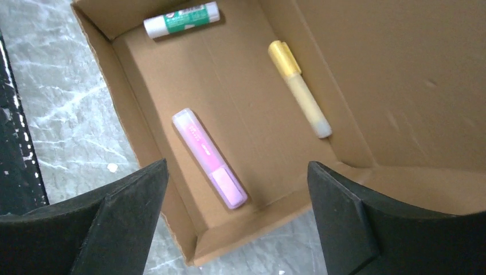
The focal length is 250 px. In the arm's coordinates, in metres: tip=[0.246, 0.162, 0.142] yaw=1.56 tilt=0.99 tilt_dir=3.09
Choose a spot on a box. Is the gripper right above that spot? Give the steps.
Box: pixel (390, 55)
Spot straight below the gripper: (234, 167)
Offset right in the image ≈ 0.098 m
Offset up in the image ≈ 0.072 m
Image right, in the arm's axes = (cos(yaw), sin(yaw)) = (cos(1.56), sin(1.56)) = (0.011, 1.000)
Image up, in the arm's axes = (-sin(yaw), cos(yaw)) = (-1.000, 0.011)
Move = offset right × image right + offset up × image up = 0.098 × (0.011, 1.000) + 0.072 × (-1.000, 0.011) = (-0.071, 0.099) m
New position = tip + move = (0.246, 0.162) + (-0.071, 0.099) = (0.175, 0.261) m
Length of the move = √((-0.071)² + 0.099²) = 0.122 m
Lined up (within 0.02 m)? 0.122 ≥ 0.02, so no
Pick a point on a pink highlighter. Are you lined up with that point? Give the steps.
Pink highlighter: pixel (199, 143)
Spot straight below the gripper: (234, 167)
Offset right in the image ≈ -0.037 m
Offset up in the image ≈ 0.025 m
Image right, in the arm's axes = (cos(yaw), sin(yaw)) = (cos(1.56), sin(1.56)) = (0.011, 1.000)
Image up, in the arm's axes = (-sin(yaw), cos(yaw)) = (-1.000, 0.011)
Move = offset right × image right + offset up × image up = -0.037 × (0.011, 1.000) + 0.025 × (-1.000, 0.011) = (-0.025, -0.037) m
New position = tip + move = (0.246, 0.162) + (-0.025, -0.037) = (0.221, 0.125) m
Length of the move = √((-0.025)² + (-0.037)²) = 0.045 m
Lined up (within 0.02 m)? 0.045 ≥ 0.02, so no
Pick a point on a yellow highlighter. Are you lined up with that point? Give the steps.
Yellow highlighter: pixel (279, 51)
Spot straight below the gripper: (234, 167)
Offset right in the image ≈ 0.048 m
Offset up in the image ≈ 0.128 m
Image right, in the arm's axes = (cos(yaw), sin(yaw)) = (cos(1.56), sin(1.56)) = (0.011, 1.000)
Image up, in the arm's axes = (-sin(yaw), cos(yaw)) = (-1.000, 0.011)
Move = offset right × image right + offset up × image up = 0.048 × (0.011, 1.000) + 0.128 × (-1.000, 0.011) = (-0.127, 0.049) m
New position = tip + move = (0.246, 0.162) + (-0.127, 0.049) = (0.119, 0.211) m
Length of the move = √((-0.127)² + 0.049²) = 0.136 m
Lined up (within 0.02 m)? 0.136 ≥ 0.02, so no
